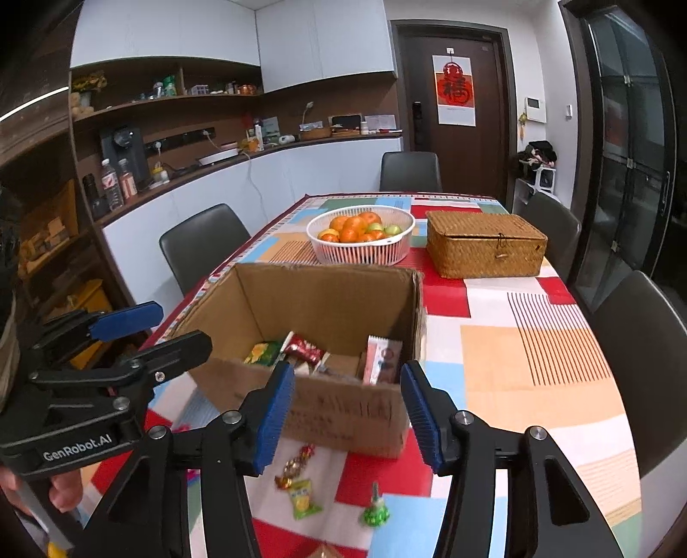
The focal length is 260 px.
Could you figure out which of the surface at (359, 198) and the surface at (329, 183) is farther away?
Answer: the surface at (329, 183)
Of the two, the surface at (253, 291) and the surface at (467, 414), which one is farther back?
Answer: the surface at (253, 291)
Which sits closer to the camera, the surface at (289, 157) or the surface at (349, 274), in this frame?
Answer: the surface at (349, 274)
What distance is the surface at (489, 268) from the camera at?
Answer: approx. 48.1 cm
